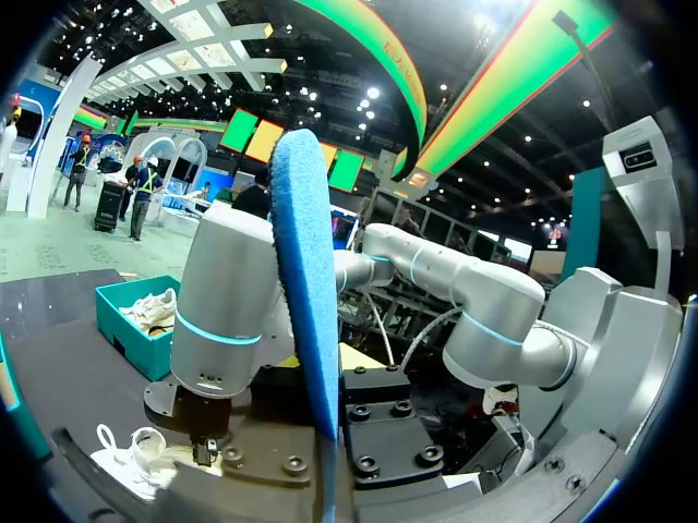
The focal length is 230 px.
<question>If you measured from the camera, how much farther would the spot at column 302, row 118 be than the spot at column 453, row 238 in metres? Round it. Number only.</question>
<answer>3.6</answer>
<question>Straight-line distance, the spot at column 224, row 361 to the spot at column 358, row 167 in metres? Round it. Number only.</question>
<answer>6.6</answer>
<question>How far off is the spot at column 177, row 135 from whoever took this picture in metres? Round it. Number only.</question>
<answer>4.1</answer>
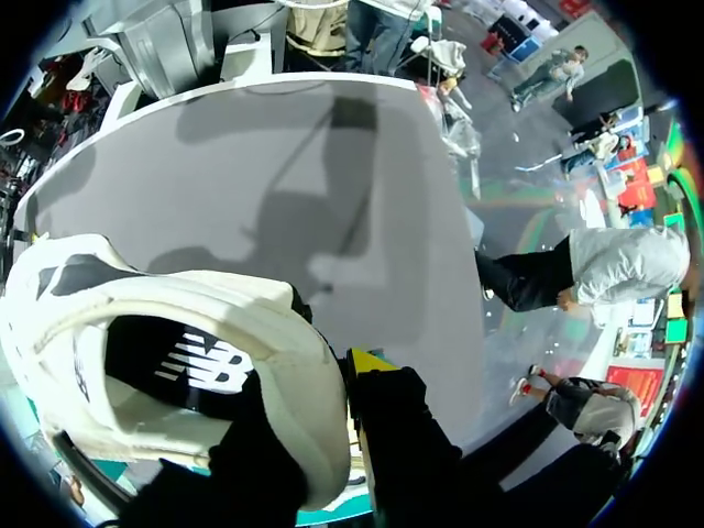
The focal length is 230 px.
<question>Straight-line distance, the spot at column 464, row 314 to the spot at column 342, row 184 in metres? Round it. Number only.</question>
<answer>0.4</answer>
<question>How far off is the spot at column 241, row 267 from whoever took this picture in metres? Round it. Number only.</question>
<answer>0.4</answer>
